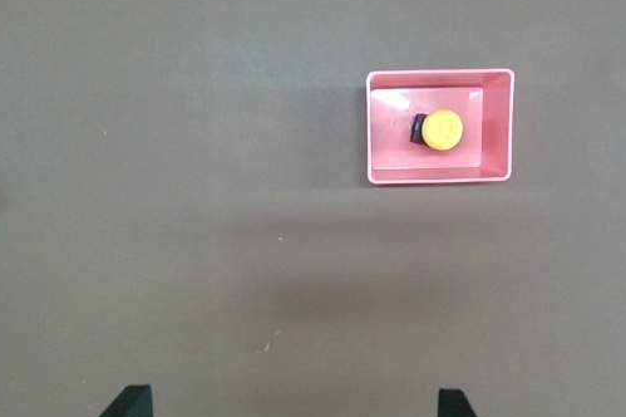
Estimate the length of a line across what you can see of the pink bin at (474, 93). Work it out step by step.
Real size: about 15.2 cm
Edges: (368, 127), (511, 125)
Size in pixels = sqrt((511 - 368)^2 + (127 - 125)^2) = 143 px
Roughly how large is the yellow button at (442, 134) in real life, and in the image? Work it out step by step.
Real size: about 3.8 cm
Edges: (442, 109), (442, 150)
Size in pixels = 150 - 109 = 41 px
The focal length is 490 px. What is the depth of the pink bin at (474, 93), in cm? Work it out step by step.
Depth = focal length * real size / size in pixels = 490 * 15.2 / 143 = 52.1 cm
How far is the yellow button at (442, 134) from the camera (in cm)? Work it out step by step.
Depth = focal length * real size / size in pixels = 490 * 3.8 / 41 = 45.4 cm
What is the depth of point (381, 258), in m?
0.575
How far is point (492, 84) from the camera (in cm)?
51.5
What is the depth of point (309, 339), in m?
0.591
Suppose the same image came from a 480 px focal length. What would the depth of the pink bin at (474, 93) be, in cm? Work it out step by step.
Depth = focal length * real size / size in pixels = 480 * 15.2 / 143 = 51.0 cm
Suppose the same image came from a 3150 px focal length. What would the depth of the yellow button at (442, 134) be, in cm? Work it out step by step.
Depth = focal length * real size / size in pixels = 3150 * 3.8 / 41 = 292.0 cm
